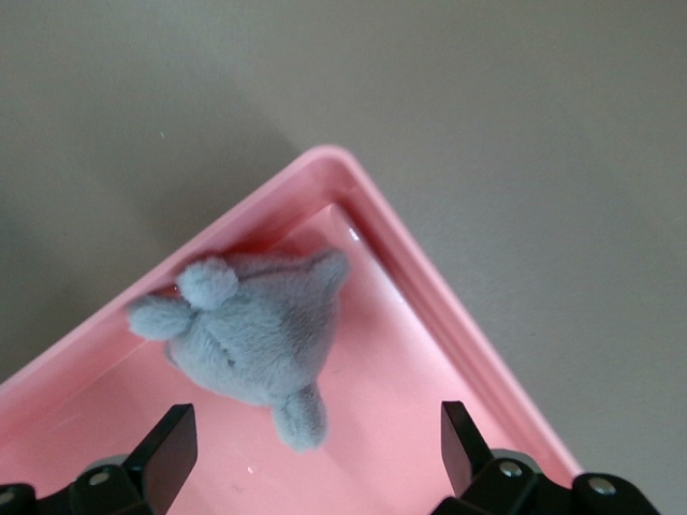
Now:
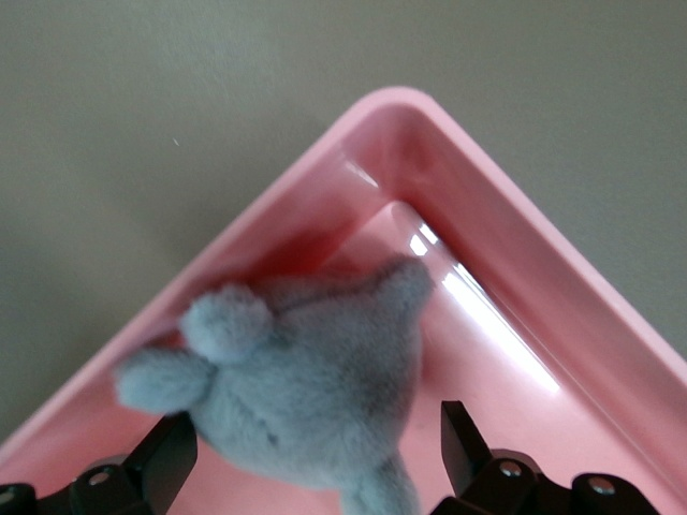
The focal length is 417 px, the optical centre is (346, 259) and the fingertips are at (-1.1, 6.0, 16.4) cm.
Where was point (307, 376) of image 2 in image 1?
[258, 322]
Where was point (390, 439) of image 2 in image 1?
[310, 370]
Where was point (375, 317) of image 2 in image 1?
[307, 287]
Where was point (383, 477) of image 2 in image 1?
[303, 396]
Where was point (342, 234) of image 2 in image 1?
[291, 225]
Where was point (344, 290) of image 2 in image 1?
[288, 267]
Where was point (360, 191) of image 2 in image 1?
[306, 198]
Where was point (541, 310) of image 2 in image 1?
[426, 297]
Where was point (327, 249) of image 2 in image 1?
[280, 235]
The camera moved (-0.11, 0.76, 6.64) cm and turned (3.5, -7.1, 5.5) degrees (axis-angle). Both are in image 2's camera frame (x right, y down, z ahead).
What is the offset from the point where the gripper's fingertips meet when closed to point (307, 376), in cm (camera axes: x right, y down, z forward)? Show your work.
Same point in image 1: (258, 322)
Lens distortion: small
Without the rotation = (258, 322) rotated by (-3.5, 7.1, -5.5) degrees = (318, 353)
Parallax in y = 353 - 376 = -23 px
Pixels from centre = 353 - 259 = 94 px
Depth = (focal length · move down - pixels from centre · move ahead) / parallax = (417 · 0.76 - 94 · 6.64) / (-23) = (316.92 - 624.16) / (-23) = -307.24 / (-23) = 13.4 cm
Right of the camera = (x - centre x) · depth / focal length = (307 - 346) · 13.4 / 417 = -1.3 cm
Down from the camera = (y - centre y) · depth / focal length = (376 - 259) · 13.4 / 417 = 3.8 cm
From the fingertips = (right, down, depth) - fingertips = (-1.3, 3.8, 13.4) - (-1.1, 6.0, 16.4) = (-0.2, -2.2, -3.0) cm
Is that point where the fingertips would close? no
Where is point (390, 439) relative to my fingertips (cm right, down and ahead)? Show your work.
Same point in image 1: (310, 370)
Lens distortion: small
Without the rotation = (310, 370) rotated by (-3.5, 7.1, -5.5) degrees = (374, 398)
Parallax in y = 398 - 439 = -41 px
Pixels from centre = 398 - 259 = 139 px
Depth = (focal length · move down - pixels from centre · move ahead) / parallax = (417 · 0.76 - 139 · 6.64) / (-41) = (316.92 - 922.96) / (-41) = -606.04 / (-41) = 14.8 cm
Right of the camera = (x - centre x) · depth / focal length = (390 - 346) · 14.8 / 417 = 1.6 cm
Down from the camera = (y - centre y) · depth / focal length = (439 - 259) · 14.8 / 417 = 6.4 cm
From the fingertips = (right, down, depth) - fingertips = (1.6, 6.4, 14.8) - (-1.1, 6.0, 16.4) = (2.7, 0.4, -1.6) cm
Is that point where the fingertips would close? maybe
